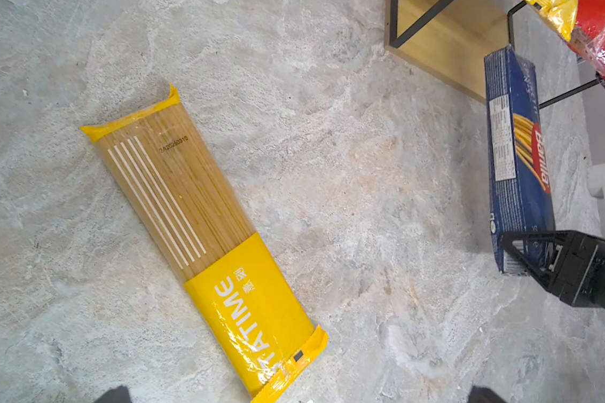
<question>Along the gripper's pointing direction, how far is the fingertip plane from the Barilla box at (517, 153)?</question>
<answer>337 mm.</answer>
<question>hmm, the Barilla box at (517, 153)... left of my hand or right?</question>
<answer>Right.</answer>
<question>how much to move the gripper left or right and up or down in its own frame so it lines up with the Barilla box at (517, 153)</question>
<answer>255 mm to the right, then 64 mm down.</answer>
